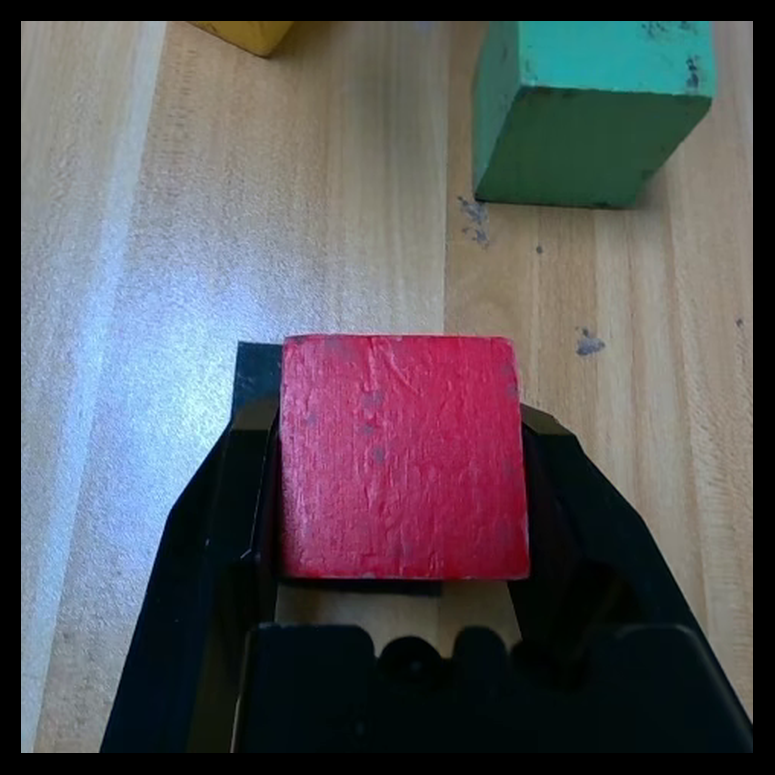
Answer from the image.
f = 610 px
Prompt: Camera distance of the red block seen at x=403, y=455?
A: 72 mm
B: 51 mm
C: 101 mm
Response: C

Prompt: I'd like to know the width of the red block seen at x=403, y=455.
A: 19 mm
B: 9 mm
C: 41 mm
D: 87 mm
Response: C

